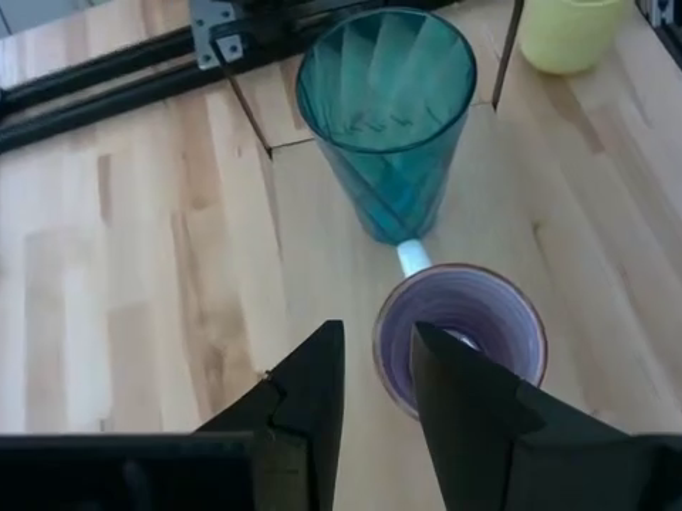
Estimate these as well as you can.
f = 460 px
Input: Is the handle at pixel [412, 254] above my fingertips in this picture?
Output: Yes
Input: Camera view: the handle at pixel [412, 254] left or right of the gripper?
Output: Right
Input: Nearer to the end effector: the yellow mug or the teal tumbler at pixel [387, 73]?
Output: The teal tumbler
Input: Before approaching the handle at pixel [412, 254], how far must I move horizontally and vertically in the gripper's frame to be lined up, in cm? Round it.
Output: Right 3 centimeters, then down 4 centimeters
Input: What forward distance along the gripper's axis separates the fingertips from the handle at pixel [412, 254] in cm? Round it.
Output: About 16 centimeters
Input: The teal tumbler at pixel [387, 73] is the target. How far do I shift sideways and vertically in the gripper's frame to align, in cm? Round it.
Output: Right 2 centimeters, then up 7 centimeters
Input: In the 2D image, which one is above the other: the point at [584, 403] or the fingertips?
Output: The fingertips
